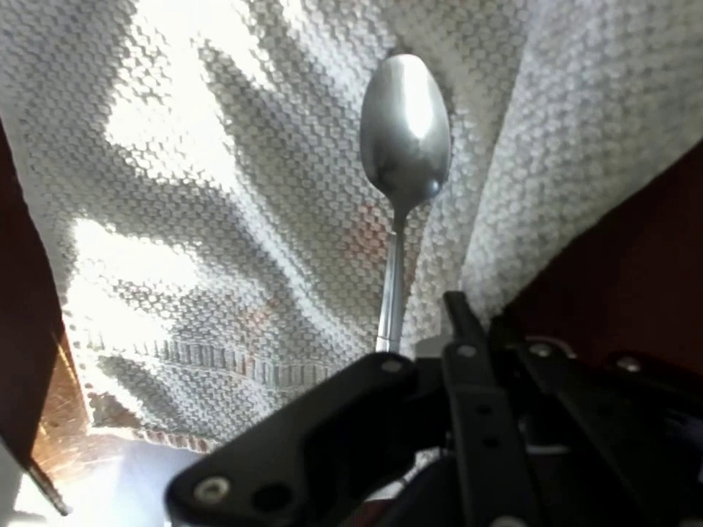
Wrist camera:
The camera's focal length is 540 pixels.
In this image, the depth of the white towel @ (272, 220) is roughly 218mm.
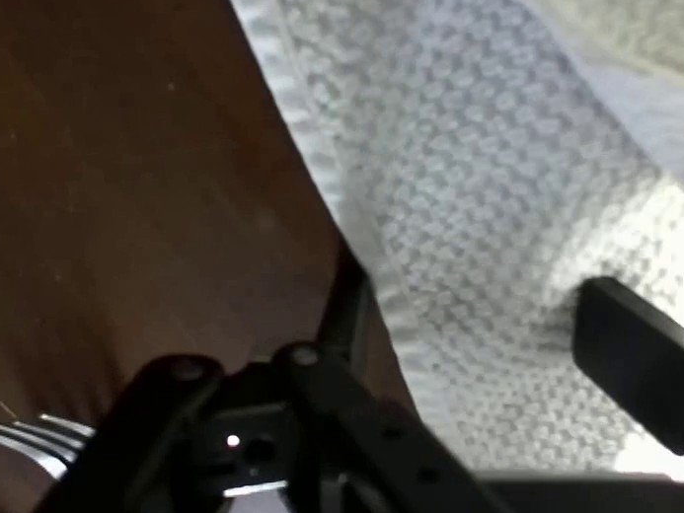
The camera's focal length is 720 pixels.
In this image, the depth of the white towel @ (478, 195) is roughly 146mm.
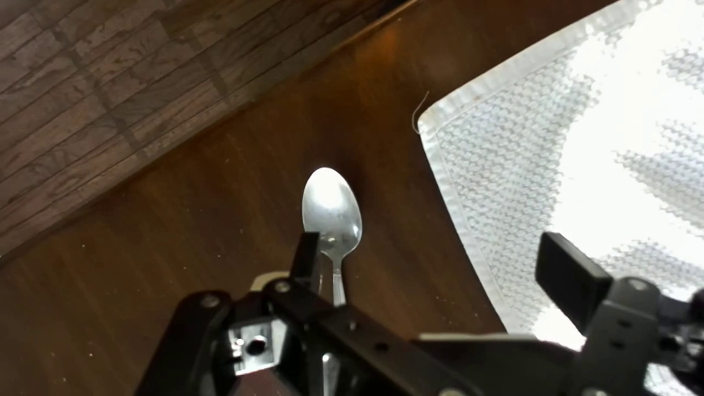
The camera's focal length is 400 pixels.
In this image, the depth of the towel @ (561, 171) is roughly 220mm.
